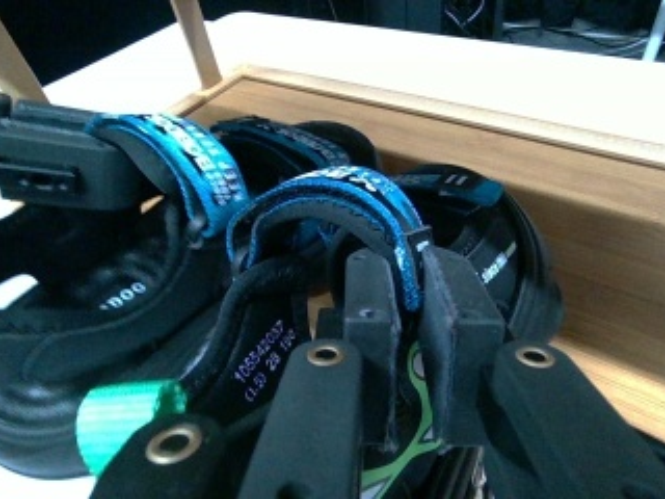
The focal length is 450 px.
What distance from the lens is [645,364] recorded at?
0.559ft

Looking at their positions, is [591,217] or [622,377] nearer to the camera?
[622,377]

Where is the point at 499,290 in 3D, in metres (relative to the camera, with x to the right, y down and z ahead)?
(0.050, 0.012, 0.133)

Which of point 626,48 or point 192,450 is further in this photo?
point 626,48

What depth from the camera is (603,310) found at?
0.623 feet

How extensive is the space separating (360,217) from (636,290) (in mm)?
159

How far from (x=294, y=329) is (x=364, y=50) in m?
0.377

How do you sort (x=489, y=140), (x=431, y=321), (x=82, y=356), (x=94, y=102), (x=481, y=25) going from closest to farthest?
(x=431, y=321)
(x=82, y=356)
(x=489, y=140)
(x=94, y=102)
(x=481, y=25)

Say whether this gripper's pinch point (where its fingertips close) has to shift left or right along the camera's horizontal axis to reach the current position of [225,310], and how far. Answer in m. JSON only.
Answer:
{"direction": "left", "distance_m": 0.039}

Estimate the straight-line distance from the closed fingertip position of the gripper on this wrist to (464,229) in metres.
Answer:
0.042

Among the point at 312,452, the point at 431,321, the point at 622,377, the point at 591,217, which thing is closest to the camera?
the point at 312,452

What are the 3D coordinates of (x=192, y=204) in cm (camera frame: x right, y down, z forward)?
(-4.0, -1.3, 13.3)

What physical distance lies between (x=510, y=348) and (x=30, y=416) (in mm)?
146

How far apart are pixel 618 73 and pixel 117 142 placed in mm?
361

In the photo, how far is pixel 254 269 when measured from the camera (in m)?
0.110

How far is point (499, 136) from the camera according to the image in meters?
0.293

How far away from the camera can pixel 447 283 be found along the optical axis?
0.267 feet

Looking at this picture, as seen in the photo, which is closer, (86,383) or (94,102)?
(86,383)

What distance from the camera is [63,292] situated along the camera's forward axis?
6.87 inches

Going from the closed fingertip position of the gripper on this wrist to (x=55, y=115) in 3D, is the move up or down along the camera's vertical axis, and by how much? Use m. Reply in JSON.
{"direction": "up", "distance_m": 0.052}

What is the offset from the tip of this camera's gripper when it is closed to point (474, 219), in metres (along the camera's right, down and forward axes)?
(0.031, -0.016, 0.032)

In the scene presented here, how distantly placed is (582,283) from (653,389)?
0.054 meters

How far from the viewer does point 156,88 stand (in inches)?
16.90

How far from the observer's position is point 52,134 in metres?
0.147

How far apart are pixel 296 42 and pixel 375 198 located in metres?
0.417

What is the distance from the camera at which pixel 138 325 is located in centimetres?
12.8

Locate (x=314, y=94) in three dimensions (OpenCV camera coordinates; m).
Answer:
(-0.014, -0.127, 0.371)
